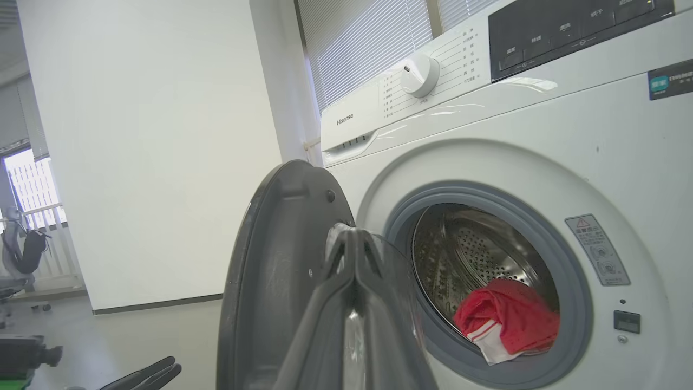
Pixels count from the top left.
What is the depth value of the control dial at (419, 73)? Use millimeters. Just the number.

367

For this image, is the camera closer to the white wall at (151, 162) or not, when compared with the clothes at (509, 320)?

no

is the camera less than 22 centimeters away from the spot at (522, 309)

no

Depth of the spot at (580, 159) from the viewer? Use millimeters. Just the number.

246

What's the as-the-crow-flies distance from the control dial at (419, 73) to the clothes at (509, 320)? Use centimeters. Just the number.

42.6

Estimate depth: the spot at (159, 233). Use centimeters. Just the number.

169.2

